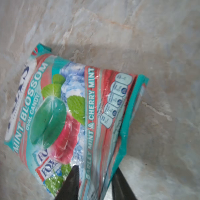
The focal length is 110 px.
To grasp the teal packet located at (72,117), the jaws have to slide left.
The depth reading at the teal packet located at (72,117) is 4.1 inches.
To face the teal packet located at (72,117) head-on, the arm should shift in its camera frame up.
